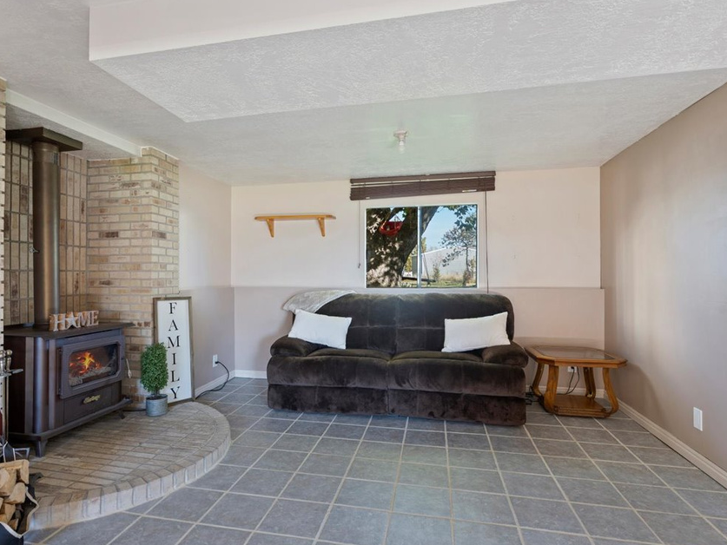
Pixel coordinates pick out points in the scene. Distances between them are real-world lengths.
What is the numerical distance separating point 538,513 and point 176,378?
297 cm

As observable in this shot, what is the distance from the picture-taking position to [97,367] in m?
2.84

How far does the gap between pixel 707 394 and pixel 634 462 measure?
2.02 ft

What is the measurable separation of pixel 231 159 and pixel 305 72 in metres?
2.21

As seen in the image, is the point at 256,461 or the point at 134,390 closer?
the point at 256,461

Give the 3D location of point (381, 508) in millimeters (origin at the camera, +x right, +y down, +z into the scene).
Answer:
(88, 1249, 2178)

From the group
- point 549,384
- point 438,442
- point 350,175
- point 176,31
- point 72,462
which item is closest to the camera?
point 176,31

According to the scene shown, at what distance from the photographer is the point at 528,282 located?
4.43m

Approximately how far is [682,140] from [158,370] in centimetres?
416

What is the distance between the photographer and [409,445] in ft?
9.91

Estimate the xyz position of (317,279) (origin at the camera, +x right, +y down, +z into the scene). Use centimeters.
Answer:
(-56, 8, 481)

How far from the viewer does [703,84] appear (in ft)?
7.97

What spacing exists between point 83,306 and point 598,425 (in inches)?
177

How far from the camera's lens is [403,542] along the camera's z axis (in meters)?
1.91

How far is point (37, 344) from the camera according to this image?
7.92ft

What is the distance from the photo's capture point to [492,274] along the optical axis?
14.6 ft

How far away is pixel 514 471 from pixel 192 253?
3.43 meters

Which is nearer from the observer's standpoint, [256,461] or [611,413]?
[256,461]

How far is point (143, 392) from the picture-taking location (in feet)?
11.2

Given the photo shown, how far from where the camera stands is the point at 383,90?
2.00 metres

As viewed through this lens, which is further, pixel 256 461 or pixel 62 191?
pixel 62 191

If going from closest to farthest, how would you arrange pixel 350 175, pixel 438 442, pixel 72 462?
pixel 72 462 → pixel 438 442 → pixel 350 175

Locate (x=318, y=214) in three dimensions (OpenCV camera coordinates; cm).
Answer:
(-54, -67, 468)
